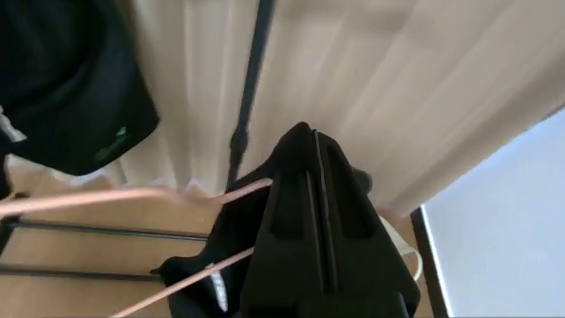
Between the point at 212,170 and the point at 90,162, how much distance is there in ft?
1.997

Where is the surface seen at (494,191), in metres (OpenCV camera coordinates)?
(0.776, 0.119, 1.102)

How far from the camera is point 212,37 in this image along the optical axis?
2.411 feet

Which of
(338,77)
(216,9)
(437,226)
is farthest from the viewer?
(437,226)

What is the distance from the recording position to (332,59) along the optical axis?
0.771 metres

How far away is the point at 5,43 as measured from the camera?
0.421 metres

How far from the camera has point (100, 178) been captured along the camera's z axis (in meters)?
1.299

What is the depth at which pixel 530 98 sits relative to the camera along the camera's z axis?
2.846ft

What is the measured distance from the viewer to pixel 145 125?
2.360ft

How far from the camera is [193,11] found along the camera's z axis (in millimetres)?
687

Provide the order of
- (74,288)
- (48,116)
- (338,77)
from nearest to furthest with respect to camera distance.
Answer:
(48,116) < (338,77) < (74,288)

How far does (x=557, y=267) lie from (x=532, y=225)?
135 mm

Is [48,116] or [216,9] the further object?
[216,9]

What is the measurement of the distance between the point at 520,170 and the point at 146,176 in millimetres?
1396

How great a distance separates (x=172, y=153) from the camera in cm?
111.4

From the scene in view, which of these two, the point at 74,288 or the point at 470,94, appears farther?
the point at 74,288

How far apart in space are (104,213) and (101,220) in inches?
1.33

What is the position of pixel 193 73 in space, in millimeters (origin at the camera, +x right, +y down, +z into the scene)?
(-247, -236, 851)

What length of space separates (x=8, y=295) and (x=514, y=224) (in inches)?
67.18

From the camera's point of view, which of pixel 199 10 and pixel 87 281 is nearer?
pixel 199 10

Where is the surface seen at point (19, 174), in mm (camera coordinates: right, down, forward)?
(-1054, 61, 1228)

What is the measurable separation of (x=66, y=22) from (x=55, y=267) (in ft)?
3.241

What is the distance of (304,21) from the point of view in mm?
683
